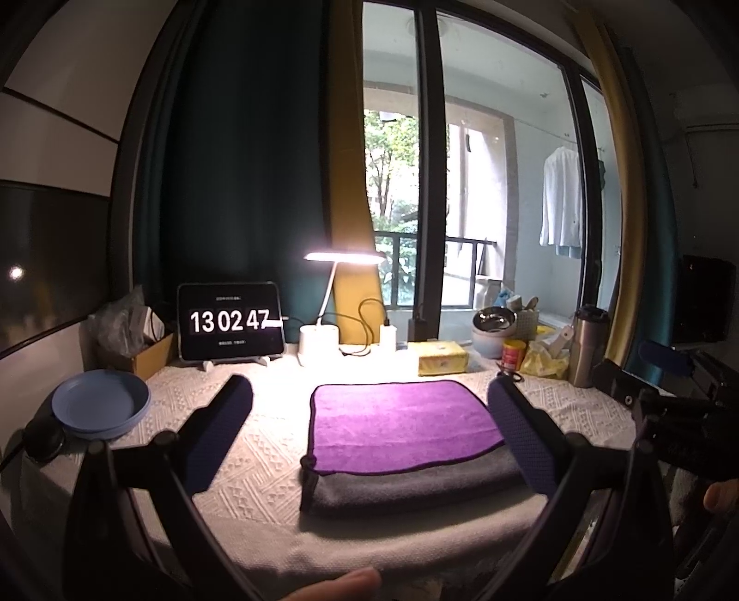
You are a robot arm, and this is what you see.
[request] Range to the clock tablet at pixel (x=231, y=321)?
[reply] about 59.0 cm
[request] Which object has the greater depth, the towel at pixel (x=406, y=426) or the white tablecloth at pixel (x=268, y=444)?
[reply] the towel
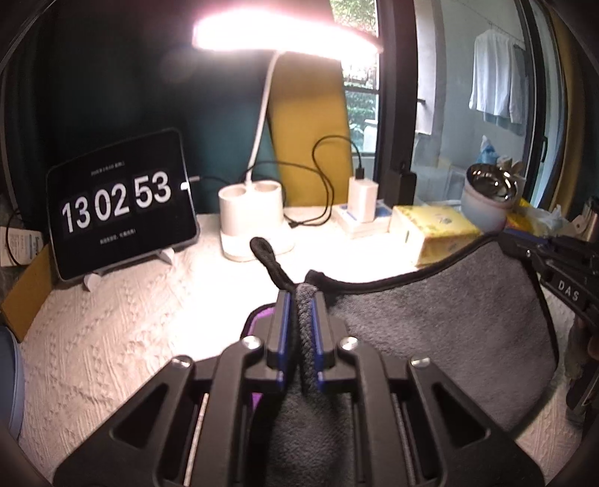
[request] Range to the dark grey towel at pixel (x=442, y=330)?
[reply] about 11.7 cm
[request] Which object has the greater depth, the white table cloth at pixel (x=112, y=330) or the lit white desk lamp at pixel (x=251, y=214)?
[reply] the lit white desk lamp
